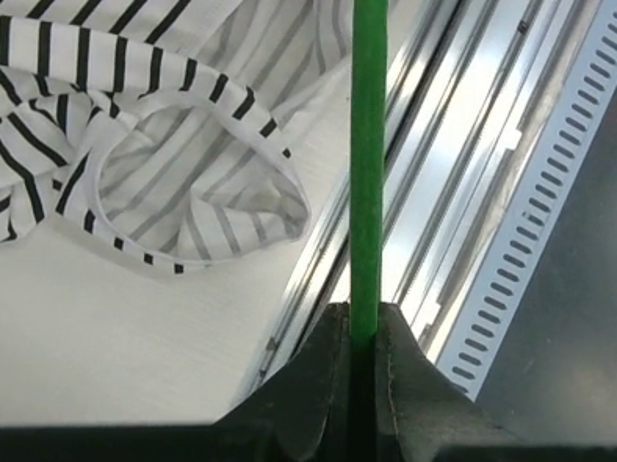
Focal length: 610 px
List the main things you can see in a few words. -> striped fabric, green bar, metal rails, slotted strip, white surface, dark gripper parts
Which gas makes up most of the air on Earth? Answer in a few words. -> nitrogen
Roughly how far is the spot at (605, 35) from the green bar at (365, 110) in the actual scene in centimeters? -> ~40.5 centimeters
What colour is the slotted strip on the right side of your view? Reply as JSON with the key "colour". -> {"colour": "light grey"}
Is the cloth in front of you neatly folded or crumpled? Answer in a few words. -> crumpled, not neatly folded
